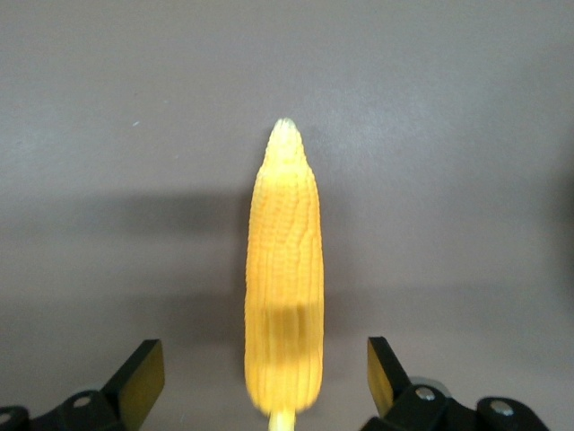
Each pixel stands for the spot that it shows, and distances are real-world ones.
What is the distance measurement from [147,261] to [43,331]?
0.094 meters

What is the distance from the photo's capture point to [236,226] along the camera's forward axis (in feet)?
0.779

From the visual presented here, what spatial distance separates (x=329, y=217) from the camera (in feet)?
0.775

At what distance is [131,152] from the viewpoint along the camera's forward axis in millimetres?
231

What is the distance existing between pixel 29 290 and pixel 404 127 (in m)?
0.283

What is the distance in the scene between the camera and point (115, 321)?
246 millimetres

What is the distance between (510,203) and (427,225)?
59 millimetres

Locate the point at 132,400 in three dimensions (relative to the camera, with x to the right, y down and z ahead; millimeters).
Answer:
(-54, 63, 119)

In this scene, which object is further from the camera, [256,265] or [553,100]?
[553,100]

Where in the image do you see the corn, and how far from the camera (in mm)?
(284, 287), 198 mm

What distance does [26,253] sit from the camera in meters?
0.240

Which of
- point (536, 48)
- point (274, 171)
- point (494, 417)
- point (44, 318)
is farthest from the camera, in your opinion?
point (44, 318)

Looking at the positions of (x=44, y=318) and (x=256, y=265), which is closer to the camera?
(x=256, y=265)

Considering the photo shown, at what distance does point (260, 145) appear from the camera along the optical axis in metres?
0.231

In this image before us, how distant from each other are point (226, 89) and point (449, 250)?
0.186 meters

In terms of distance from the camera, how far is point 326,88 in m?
0.225

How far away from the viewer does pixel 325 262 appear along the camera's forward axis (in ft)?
0.787

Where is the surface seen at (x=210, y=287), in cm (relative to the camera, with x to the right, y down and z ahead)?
(-5.5, 5.0, 24.3)
